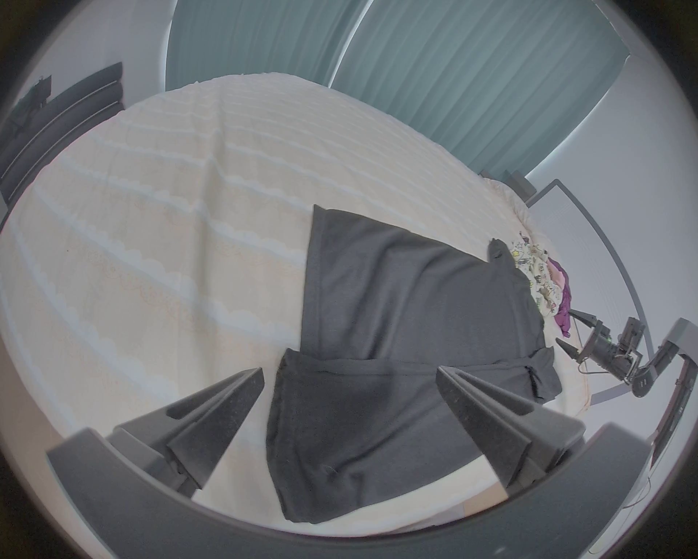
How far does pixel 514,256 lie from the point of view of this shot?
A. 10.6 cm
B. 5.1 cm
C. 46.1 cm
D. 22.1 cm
C
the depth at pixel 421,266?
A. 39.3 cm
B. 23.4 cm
B
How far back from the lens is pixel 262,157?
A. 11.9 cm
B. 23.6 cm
B
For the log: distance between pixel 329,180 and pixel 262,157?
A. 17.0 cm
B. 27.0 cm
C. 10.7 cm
C
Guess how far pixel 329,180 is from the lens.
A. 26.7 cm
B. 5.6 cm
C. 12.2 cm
A
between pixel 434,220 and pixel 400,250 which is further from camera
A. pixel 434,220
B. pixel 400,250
A
